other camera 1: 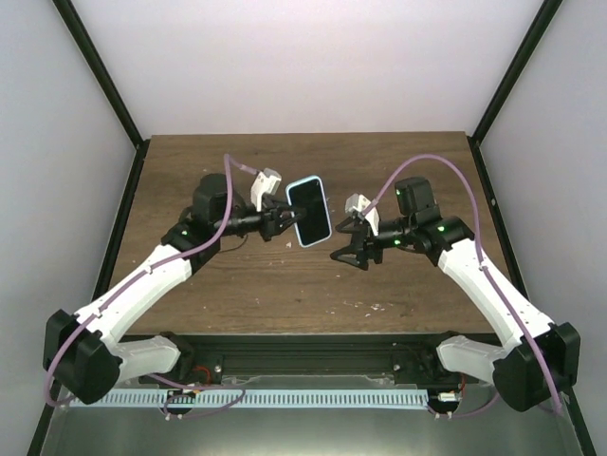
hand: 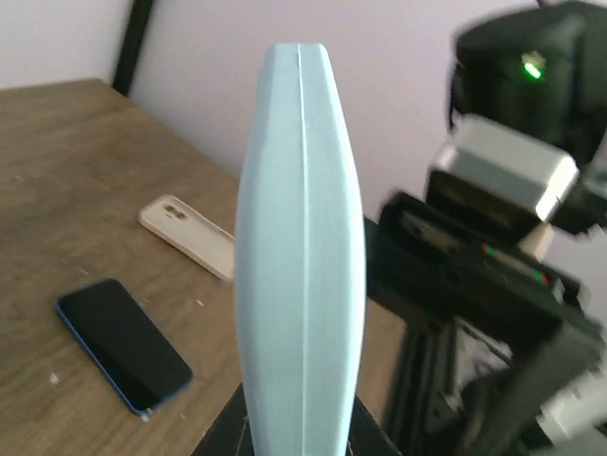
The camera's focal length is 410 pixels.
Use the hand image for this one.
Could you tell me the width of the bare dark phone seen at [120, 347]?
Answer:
7.1 centimetres
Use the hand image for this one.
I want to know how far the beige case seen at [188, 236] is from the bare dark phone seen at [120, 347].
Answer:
20.0 centimetres
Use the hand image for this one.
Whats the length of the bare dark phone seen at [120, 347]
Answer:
14.7 centimetres
